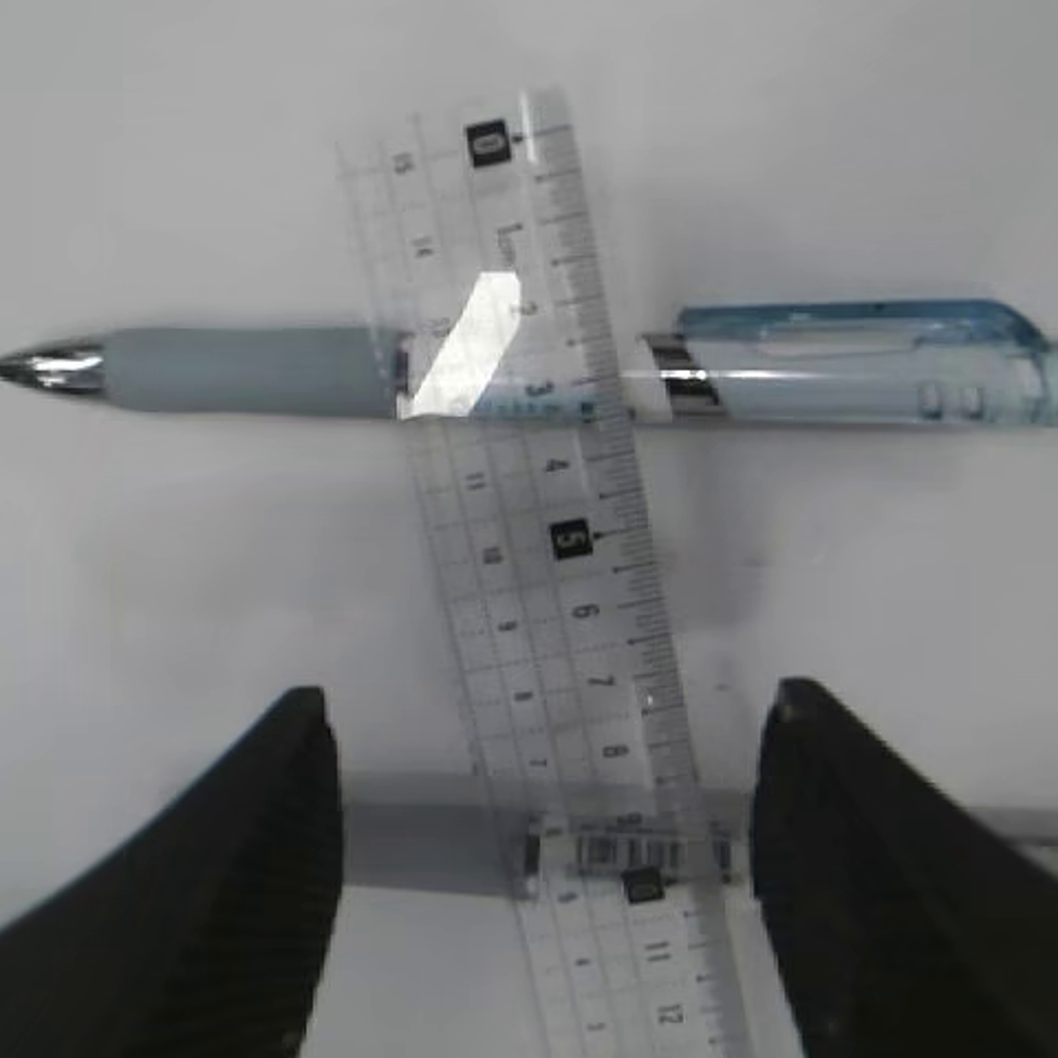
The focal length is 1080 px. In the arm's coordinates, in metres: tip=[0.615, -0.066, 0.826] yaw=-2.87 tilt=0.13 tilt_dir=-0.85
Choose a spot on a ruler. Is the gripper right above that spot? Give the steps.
Ruler: pixel (558, 571)
Going straight down, the gripper lands at: (549, 609)
Offset right in the image ≈ 0.001 m
Offset up in the image ≈ 0.005 m
Image right, in the arm's axes = (cos(yaw), sin(yaw)) = (cos(-2.87), sin(-2.87)) = (-0.963, -0.268)
Image up, in the arm's axes = (-sin(yaw), cos(yaw)) = (0.268, -0.963)
Move = offset right × image right + offset up × image up = 0.001 × (-0.963, -0.268) + 0.005 × (0.268, -0.963) = (0.000, -0.005) m
Goal = tip + move = (0.615, -0.066) + (0.000, -0.005) = (0.615, -0.071) m
Distance to move = √(0.000² + (-0.005)²) = 0.005 m
Lined up (within 0.02 m)? 0.005 < 0.02, so yes
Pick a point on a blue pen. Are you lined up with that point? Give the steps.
Blue pen: pixel (316, 373)
Going straight down, the gripper lands at: (549, 609)
Offset right in the image ≈ -0.029 m
Offset up in the image ≈ 0.032 m
Image right, in the arm's axes = (cos(yaw), sin(yaw)) = (cos(-2.87), sin(-2.87)) = (-0.963, -0.268)
Image up, in the arm's axes = (-sin(yaw), cos(yaw)) = (0.268, -0.963)
Move = offset right × image right + offset up × image up = -0.029 × (-0.963, -0.268) + 0.032 × (0.268, -0.963) = (0.037, -0.023) m
Goal = tip + move = (0.615, -0.066) + (0.037, -0.023) = (0.652, -0.089) m
Distance to move = √(0.037² + (-0.023)²) = 0.044 m
Lined up (within 0.02 m)? 0.044 ≥ 0.02, so no
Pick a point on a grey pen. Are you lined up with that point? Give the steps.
Grey pen: pixel (479, 849)
Going straight down, the gripper lands at: (549, 609)
Offset right in the image ≈ -0.009 m
Offset up in the image ≈ -0.034 m
Image right, in the arm's axes = (cos(yaw), sin(yaw)) = (cos(-2.87), sin(-2.87)) = (-0.963, -0.268)
Image up, in the arm's axes = (-sin(yaw), cos(yaw)) = (0.268, -0.963)
Move = offset right × image right + offset up × image up = -0.009 × (-0.963, -0.268) + (-0.034) × (0.268, -0.963) = (0.000, 0.035) m
Goal = tip + move = (0.615, -0.066) + (0.000, 0.035) = (0.615, -0.031) m
Distance to move = √(0.000² + 0.035²) = 0.035 m
Lined up (within 0.02 m)? 0.035 ≥ 0.02, so no
